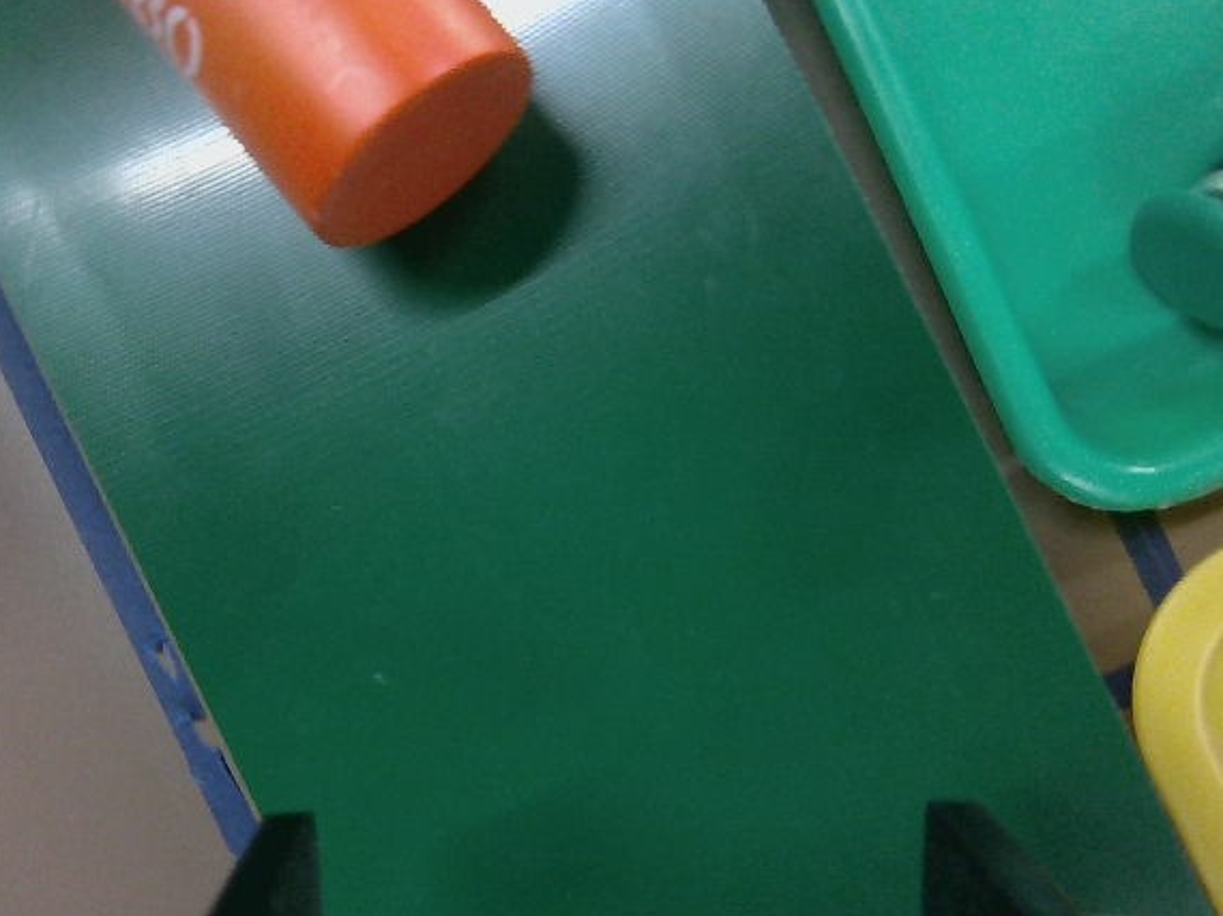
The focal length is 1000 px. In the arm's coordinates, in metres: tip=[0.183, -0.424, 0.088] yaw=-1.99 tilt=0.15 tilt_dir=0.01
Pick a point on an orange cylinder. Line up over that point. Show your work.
Orange cylinder: pixel (367, 80)
Spot straight below the gripper: (613, 787)
Gap right in the image ≈ -0.033 m
Gap up in the image ≈ 0.115 m
Image right, in the arm's axes = (cos(yaw), sin(yaw)) = (cos(-1.99), sin(-1.99)) = (-0.407, -0.913)
Image up, in the arm's axes = (-sin(yaw), cos(yaw)) = (0.913, -0.407)
Move = gap right · image right + gap up · image up = -0.033 · (-0.407, -0.913) + 0.115 · (0.913, -0.407) = (0.118, -0.017) m
Goal = tip + move = (0.183, -0.424) + (0.118, -0.017) = (0.301, -0.441) m
Length of the move = √(0.118² + (-0.017)²) = 0.119 m
Lined up before moving (within 0.02 m)? 0.119 ≥ 0.02, so no
